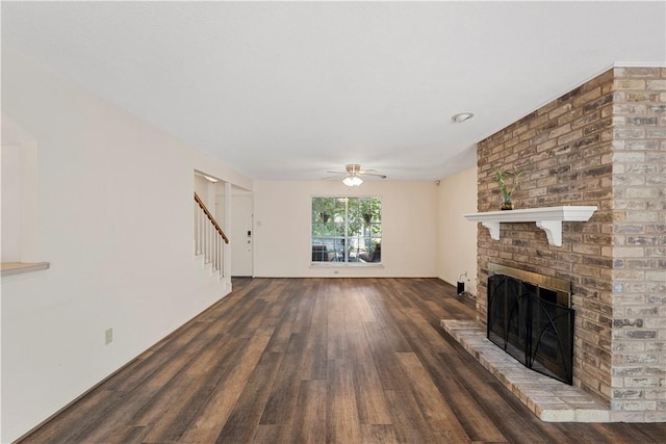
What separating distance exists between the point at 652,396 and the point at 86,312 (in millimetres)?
4091

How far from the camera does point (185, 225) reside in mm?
3881

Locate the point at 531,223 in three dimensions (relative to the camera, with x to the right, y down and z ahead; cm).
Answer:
(183, 1, 273)

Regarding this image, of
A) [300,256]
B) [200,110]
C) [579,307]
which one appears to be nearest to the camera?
[579,307]

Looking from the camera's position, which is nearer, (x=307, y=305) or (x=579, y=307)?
(x=579, y=307)

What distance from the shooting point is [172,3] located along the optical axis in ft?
4.50

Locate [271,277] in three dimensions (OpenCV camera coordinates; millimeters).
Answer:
(-1479, 1318, 7086)

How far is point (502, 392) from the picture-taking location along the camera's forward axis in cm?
233

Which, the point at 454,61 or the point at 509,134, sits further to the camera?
the point at 509,134

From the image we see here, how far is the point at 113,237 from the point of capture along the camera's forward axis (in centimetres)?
261

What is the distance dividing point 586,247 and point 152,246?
3.88m

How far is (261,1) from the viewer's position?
4.44 feet

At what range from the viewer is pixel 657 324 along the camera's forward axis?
196cm

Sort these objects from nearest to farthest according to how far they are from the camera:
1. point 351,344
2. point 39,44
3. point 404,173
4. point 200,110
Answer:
point 39,44 < point 200,110 < point 351,344 < point 404,173

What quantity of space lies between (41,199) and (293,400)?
223cm

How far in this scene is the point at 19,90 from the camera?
183 centimetres

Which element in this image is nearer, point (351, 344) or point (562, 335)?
point (562, 335)

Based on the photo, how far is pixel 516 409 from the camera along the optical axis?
2123mm

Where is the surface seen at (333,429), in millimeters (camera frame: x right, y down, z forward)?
(3, 1334, 1901)

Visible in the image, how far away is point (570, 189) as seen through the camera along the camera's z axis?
2301 millimetres

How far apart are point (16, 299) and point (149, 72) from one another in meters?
1.65

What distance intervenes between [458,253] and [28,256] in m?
6.13

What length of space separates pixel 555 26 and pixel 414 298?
14.3ft
